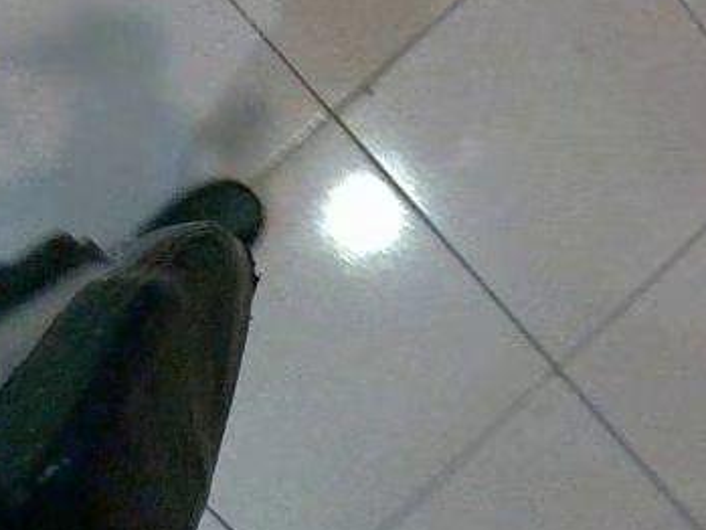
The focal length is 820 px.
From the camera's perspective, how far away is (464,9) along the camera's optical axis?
2.066ft

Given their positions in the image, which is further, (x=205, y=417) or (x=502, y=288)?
(x=502, y=288)

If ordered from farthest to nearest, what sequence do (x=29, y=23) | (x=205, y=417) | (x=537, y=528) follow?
1. (x=537, y=528)
2. (x=29, y=23)
3. (x=205, y=417)

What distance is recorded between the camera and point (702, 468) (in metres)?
0.719

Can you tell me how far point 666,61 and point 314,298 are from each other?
0.349m

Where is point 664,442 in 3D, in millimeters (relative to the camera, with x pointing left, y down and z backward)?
(-279, 159, -716)

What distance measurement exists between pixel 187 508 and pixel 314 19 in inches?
22.65

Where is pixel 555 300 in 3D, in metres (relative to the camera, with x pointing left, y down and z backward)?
(-0.170, 0.030, -0.678)

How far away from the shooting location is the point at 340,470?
684mm

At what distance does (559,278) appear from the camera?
675 mm

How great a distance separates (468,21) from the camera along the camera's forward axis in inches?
24.85

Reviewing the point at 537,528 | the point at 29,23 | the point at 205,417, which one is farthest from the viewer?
the point at 537,528

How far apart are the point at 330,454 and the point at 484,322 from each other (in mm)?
166

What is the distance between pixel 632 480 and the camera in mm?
719

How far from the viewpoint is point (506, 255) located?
0.668 meters

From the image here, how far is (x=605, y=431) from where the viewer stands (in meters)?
0.709

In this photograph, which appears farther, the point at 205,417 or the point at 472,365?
the point at 472,365

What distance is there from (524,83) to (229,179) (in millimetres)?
245

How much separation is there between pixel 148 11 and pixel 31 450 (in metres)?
0.593

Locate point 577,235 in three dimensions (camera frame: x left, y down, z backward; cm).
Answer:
(-18.8, -2.4, -67.1)

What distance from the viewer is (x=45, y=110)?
2.010ft

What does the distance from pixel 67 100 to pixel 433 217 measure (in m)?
0.286
